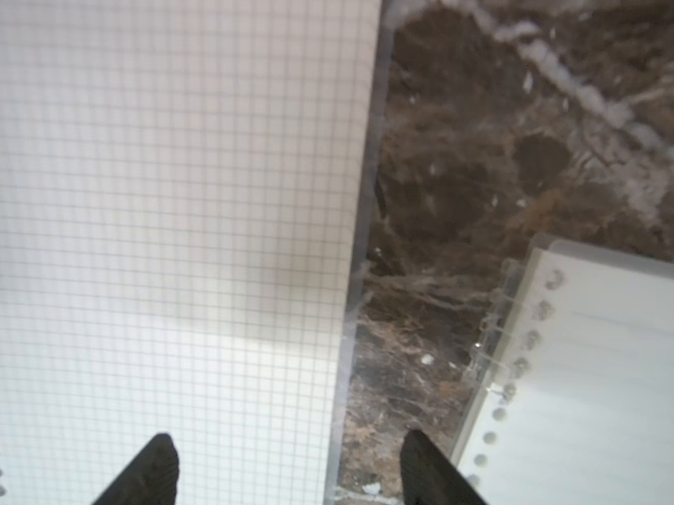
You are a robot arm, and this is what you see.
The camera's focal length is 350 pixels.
(1) alignment move for the grid page at pixel x=132, y=109?
a: 5.2 centimetres left, 7.7 centimetres down
b: 5.2 centimetres left, 7.7 centimetres up
c: 5.2 centimetres right, 7.7 centimetres down
d: 5.2 centimetres right, 7.7 centimetres up
Solution: b
(2) Left or right: where is the small notebook at pixel x=623, y=441 relative to the jaws?
a: right
b: left
Solution: a
(3) How far is the small notebook at pixel x=623, y=441 beyond where the jaws currently end, along the gripper axis?
Solution: 1.7 centimetres
